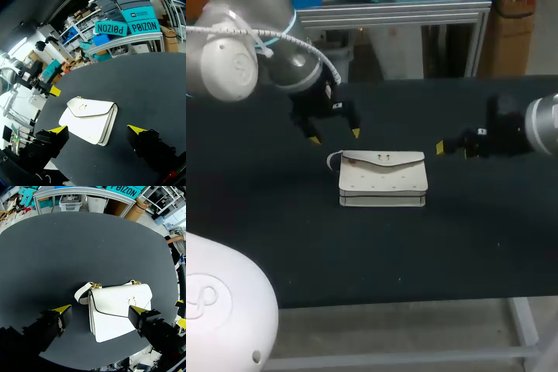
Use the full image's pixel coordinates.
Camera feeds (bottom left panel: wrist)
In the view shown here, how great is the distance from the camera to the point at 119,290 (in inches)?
7.75

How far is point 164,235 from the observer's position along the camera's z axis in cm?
193.6

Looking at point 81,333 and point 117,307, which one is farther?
point 81,333

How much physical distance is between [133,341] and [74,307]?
281mm

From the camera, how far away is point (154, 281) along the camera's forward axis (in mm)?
300

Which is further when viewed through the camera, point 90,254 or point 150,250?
point 150,250

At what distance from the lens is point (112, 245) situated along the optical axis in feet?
0.90

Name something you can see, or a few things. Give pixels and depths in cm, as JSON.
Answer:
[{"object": "bag", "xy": [119, 310], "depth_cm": 17.3}]

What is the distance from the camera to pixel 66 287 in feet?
0.73

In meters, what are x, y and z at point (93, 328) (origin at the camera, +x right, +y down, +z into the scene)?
(-0.002, 0.121, 0.176)

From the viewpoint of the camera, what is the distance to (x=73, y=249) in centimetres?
24.3

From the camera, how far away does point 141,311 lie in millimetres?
78

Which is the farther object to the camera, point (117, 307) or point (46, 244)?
point (46, 244)

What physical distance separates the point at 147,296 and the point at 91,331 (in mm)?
201

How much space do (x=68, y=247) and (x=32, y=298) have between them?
19.6cm

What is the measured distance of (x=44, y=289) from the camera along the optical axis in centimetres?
20.7

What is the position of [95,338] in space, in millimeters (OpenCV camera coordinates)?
(4, 142, 157)

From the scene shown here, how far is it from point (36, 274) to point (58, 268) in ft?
0.25
